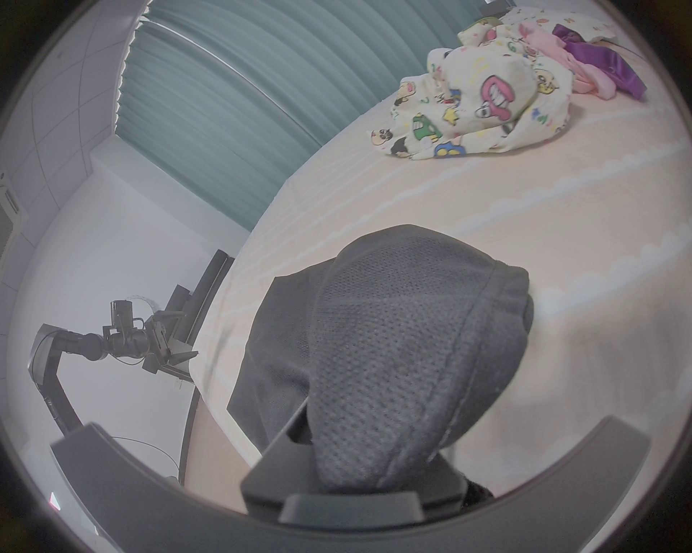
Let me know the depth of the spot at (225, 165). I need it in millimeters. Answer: 1574 mm
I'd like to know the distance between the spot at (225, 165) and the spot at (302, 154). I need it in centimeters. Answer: 89.2 cm
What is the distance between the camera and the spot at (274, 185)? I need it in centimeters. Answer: 177.0 cm
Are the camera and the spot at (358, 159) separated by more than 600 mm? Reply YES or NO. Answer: NO
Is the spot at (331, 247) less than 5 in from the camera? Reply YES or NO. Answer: NO
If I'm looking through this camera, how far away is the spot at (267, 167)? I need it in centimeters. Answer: 159.4 cm
